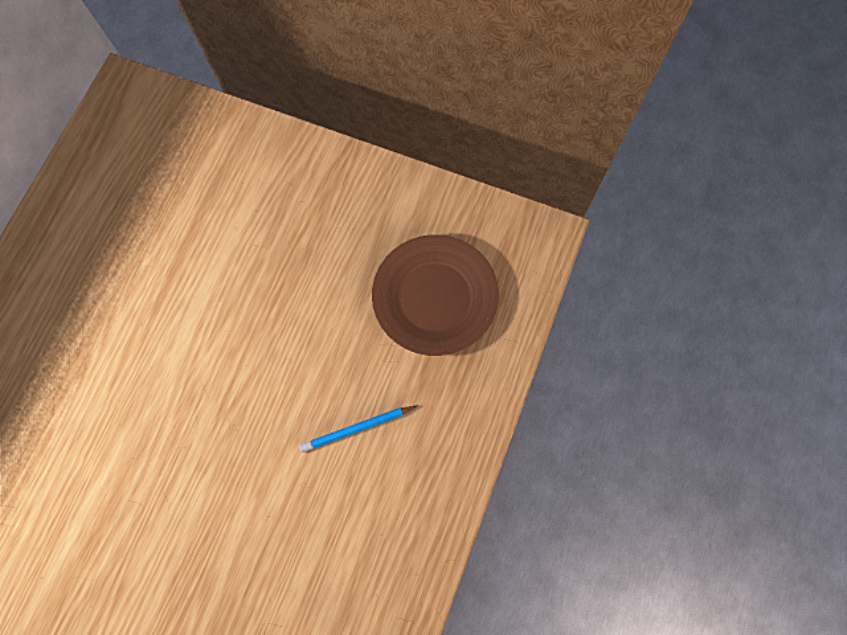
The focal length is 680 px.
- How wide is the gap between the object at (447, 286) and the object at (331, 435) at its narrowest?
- 0.058 meters
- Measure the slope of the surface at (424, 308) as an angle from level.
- 0 deg
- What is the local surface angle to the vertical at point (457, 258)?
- 65 deg
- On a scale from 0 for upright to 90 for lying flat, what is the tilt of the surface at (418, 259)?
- 64 deg
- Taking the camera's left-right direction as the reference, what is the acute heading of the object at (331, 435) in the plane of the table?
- 20 deg
